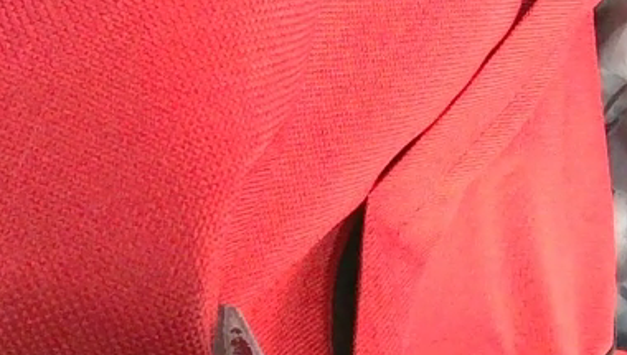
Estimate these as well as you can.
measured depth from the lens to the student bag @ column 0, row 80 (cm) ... 11.2
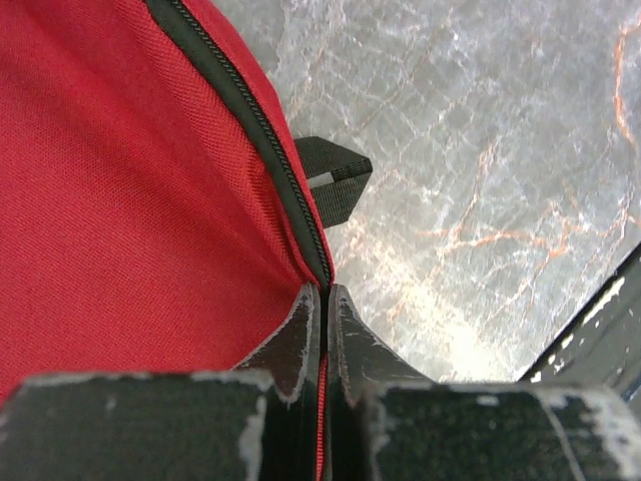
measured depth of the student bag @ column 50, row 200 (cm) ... 17.2
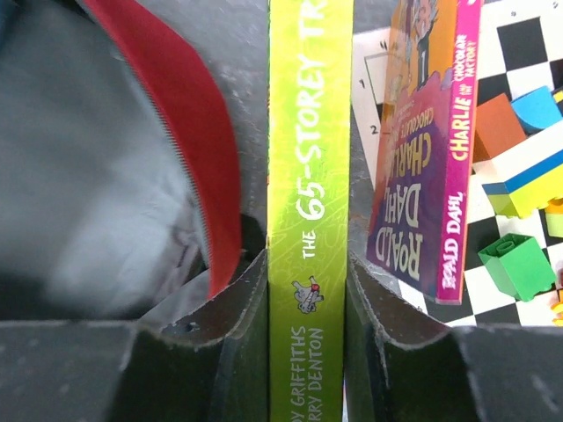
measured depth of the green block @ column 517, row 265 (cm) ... 26.5
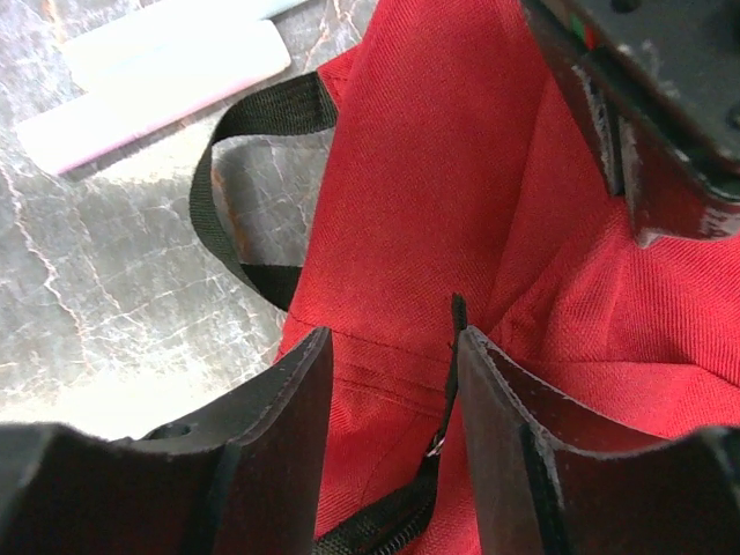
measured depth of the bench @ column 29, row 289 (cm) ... 23.4
